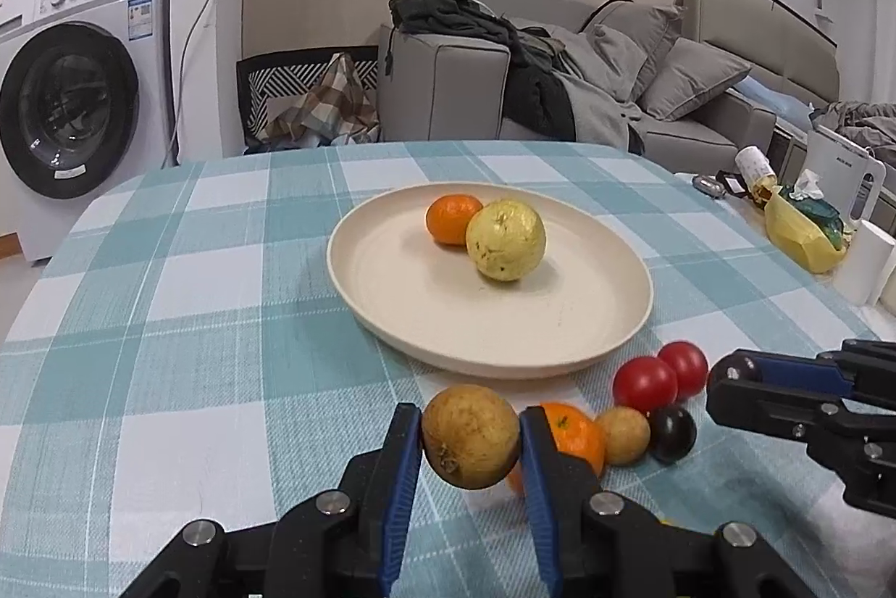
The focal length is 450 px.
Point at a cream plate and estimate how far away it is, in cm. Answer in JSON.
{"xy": [419, 294], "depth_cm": 25.9}
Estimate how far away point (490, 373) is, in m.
0.196
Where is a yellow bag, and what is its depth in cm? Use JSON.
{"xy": [789, 228], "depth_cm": 57.7}
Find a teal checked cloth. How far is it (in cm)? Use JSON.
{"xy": [182, 369], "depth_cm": 19.3}
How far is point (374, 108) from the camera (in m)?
1.511
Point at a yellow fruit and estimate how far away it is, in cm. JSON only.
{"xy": [508, 232], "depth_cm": 25.1}
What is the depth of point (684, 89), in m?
1.336
